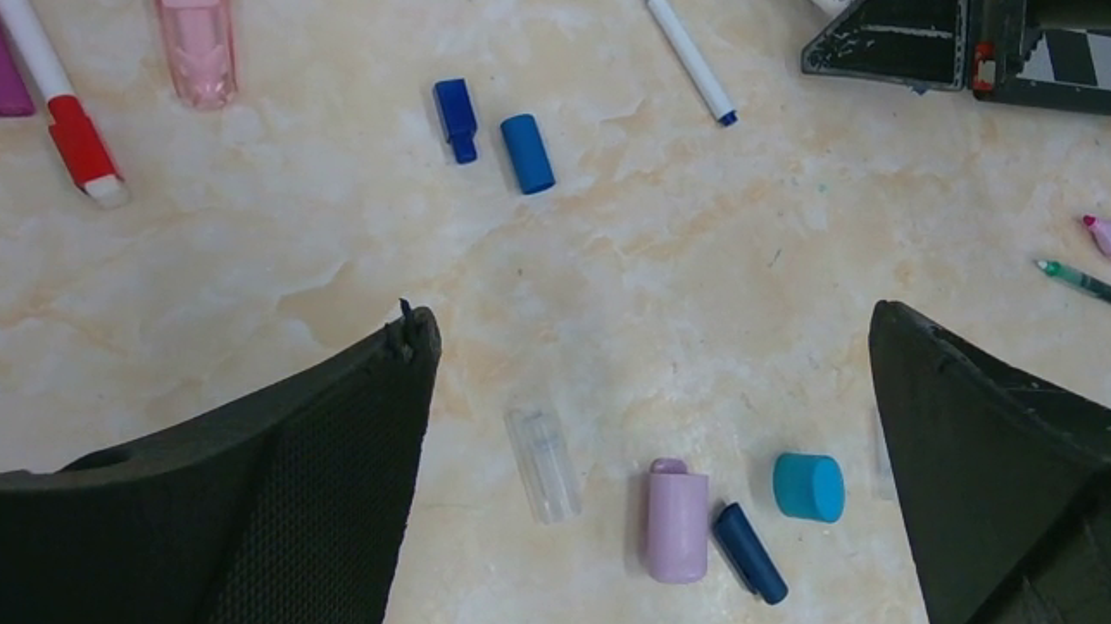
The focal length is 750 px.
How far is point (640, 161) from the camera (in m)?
0.339
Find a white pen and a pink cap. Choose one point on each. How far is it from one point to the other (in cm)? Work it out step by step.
White pen: at (659, 7), depth ≈ 35.6 cm
Pink cap: at (675, 486), depth ≈ 28.6 cm
Difference across the image ≈ 20.5 cm
Depth difference = 35.6 - 28.6 = 7.0 cm
Total distance = sqrt(difference across the image^2 + depth difference^2) = sqrt(20.5^2 + 7.0^2) = 21.7 cm
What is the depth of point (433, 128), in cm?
30.8
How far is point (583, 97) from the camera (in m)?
0.336
